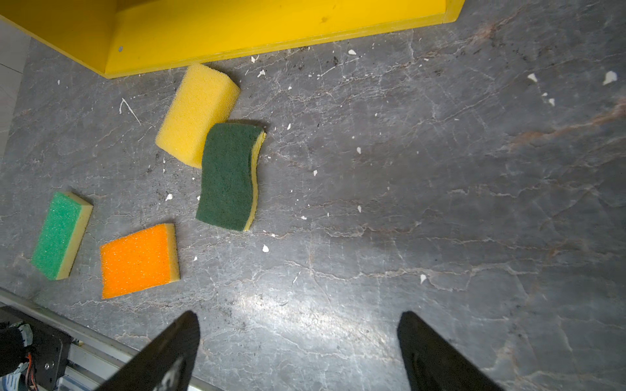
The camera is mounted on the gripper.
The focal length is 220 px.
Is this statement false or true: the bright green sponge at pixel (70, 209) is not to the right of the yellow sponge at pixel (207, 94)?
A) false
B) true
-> B)
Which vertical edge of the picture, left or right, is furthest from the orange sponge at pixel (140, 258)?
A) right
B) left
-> A)
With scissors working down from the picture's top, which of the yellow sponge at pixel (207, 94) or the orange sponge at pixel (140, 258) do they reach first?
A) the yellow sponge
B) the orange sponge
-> A)
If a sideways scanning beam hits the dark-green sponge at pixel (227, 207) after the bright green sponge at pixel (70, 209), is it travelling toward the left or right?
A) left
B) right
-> B)
